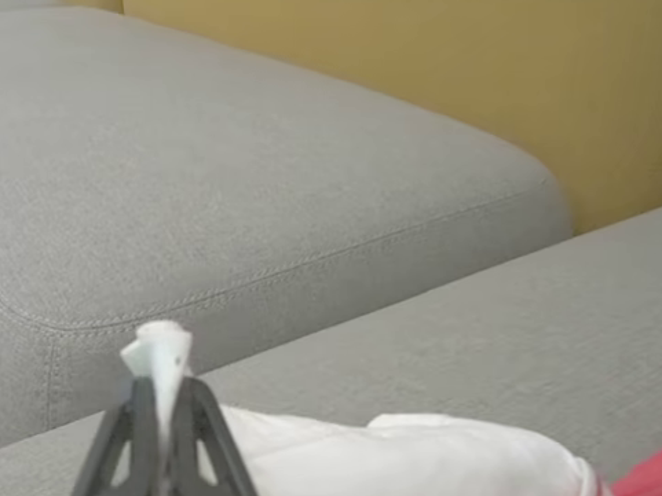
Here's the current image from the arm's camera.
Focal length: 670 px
- What's the spatial distance between pixel x=319, y=77 and the yellow backrest @ x=519, y=6? Give it in m. Number only.
= 0.220
- Checking: how far is pixel x=319, y=77 from my camera right now? Give it in m. Number only.
= 0.858
- Between pixel x=86, y=153 and pixel x=6, y=395, what's the distance? Give it in m. Number only.
= 0.247
- Looking at this photo, what's the depth of the yellow backrest @ x=519, y=6? Give it in m. Number only.
= 0.762
